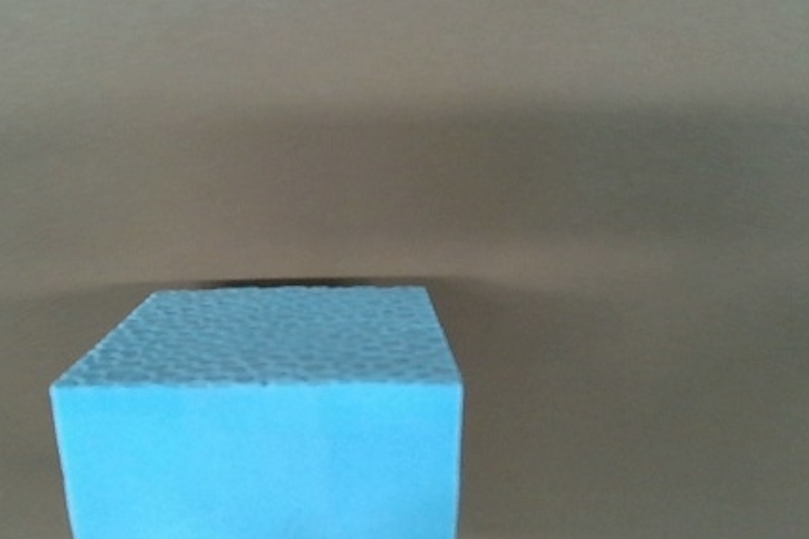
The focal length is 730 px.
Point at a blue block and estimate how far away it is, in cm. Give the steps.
Location: (261, 439)
Edge pixels: (68, 508), (456, 508)
Size in the image = 456 - 68 = 388 px
Real size ≈ 5.8 cm
Distance = focal length · real size / size in the image = 730 · 5.8 / 388 = 10.9 cm
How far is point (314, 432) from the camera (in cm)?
10.4
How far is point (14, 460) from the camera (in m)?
0.189
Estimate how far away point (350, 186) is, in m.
0.164
